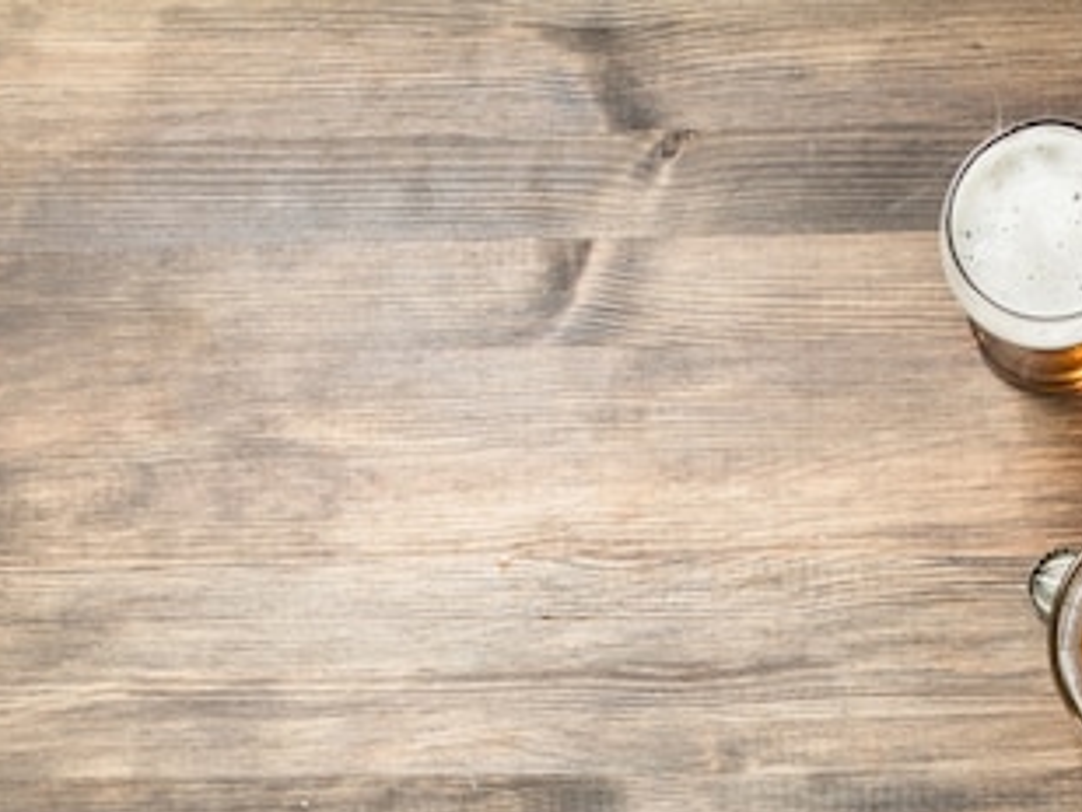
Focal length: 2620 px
### Distance of pixel (194, 208) relative to the amber beer at (1052, 253) (cm)?
approx. 31.4 cm

### The amber beer at (1052, 253) — depth (cm)?
approx. 88.8 cm

### Find the depth of pixel (253, 607). [cm]
approx. 94.1 cm

